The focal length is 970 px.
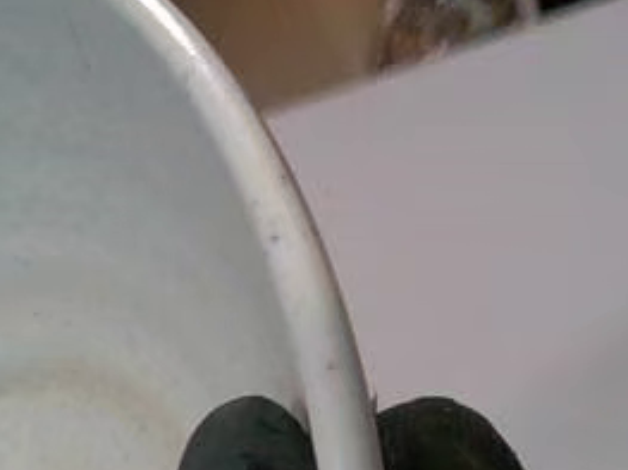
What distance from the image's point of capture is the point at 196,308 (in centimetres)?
11.6

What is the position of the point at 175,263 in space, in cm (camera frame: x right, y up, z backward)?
(-1.7, -0.4, -11.7)

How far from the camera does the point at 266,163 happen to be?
0.077m

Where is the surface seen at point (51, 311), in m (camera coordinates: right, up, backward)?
(-0.037, -0.011, -0.135)

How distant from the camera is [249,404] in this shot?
82 mm

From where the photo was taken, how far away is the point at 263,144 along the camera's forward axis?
7.9cm

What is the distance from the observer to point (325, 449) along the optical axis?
2.70 inches

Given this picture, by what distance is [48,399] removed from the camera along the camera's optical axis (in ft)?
0.446

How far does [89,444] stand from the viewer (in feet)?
0.430

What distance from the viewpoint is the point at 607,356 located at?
11.87 inches

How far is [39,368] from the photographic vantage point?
0.449 ft
